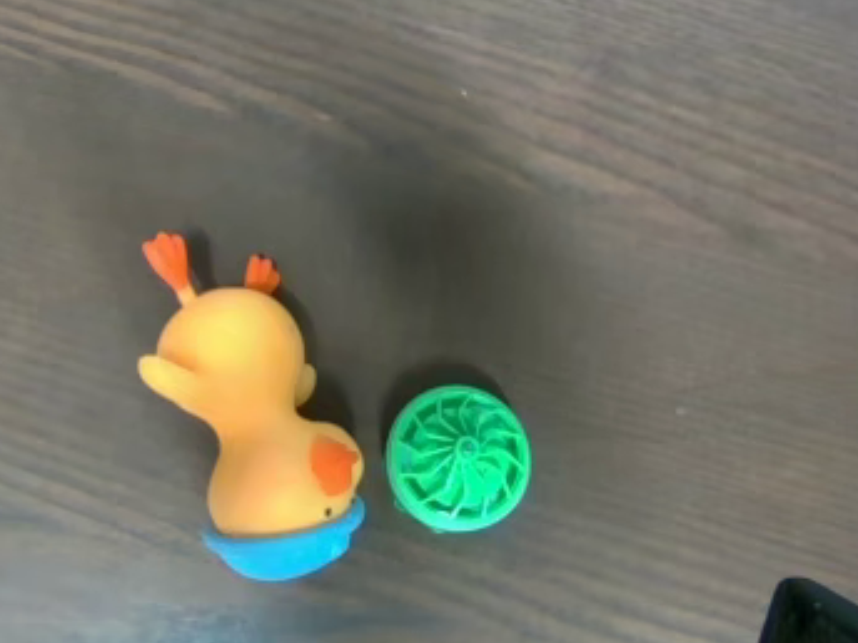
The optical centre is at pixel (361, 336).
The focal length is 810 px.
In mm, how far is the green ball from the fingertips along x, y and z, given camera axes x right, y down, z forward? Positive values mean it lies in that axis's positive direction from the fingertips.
[35, 8, 186]

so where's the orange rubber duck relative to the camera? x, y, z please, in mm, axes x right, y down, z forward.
[-45, 11, 268]

